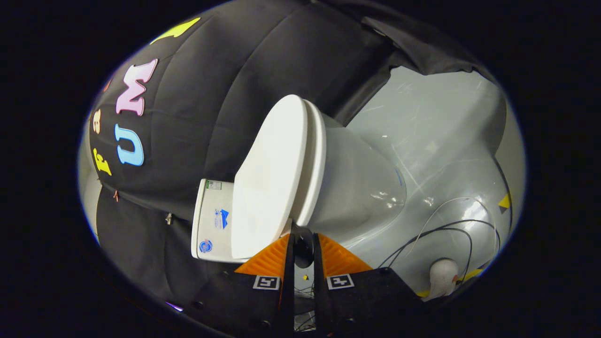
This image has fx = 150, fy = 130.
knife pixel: Not found.
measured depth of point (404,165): 17 in.
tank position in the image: (213,226)
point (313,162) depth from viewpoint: 6 in.
